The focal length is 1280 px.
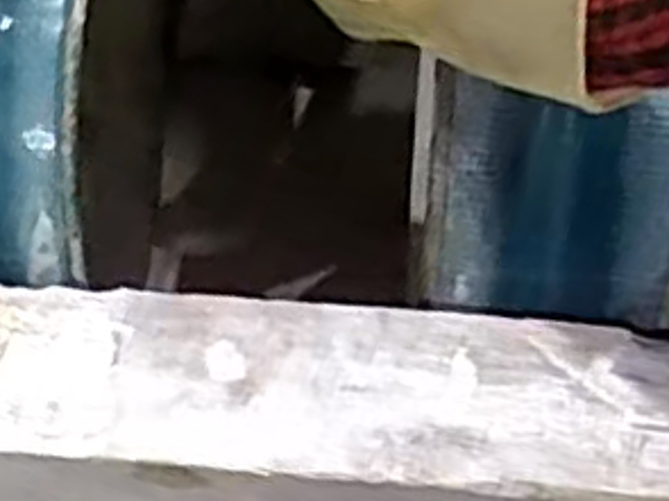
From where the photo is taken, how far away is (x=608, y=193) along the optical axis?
0.662m

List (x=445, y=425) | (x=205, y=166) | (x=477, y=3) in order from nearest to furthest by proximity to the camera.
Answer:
(x=477, y=3)
(x=445, y=425)
(x=205, y=166)

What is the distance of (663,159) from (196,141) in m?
0.839

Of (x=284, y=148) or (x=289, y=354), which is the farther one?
(x=284, y=148)

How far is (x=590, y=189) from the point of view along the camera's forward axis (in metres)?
0.658

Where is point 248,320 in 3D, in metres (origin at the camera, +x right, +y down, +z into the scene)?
(-0.044, 0.036, 0.649)

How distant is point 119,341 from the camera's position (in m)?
0.637

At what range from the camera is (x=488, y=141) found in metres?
0.649

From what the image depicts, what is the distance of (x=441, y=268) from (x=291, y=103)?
812 mm

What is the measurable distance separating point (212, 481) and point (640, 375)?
0.215 metres

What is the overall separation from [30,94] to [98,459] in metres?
0.190

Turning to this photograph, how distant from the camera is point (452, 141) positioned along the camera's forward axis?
0.653 m

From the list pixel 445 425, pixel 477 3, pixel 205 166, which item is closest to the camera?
pixel 477 3

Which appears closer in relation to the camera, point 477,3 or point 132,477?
point 477,3

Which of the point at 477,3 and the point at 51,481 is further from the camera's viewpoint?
the point at 51,481

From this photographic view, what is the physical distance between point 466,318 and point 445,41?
15.1 centimetres

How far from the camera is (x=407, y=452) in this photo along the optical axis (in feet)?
1.999

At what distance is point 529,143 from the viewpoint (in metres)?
0.641

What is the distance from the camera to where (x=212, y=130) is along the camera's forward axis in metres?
1.428

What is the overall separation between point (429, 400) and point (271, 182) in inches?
35.59

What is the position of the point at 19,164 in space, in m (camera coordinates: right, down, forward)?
(-0.163, -0.045, 0.654)

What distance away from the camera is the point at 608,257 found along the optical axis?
2.212 feet

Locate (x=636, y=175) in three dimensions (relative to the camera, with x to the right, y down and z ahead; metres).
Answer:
(0.150, -0.037, 0.659)
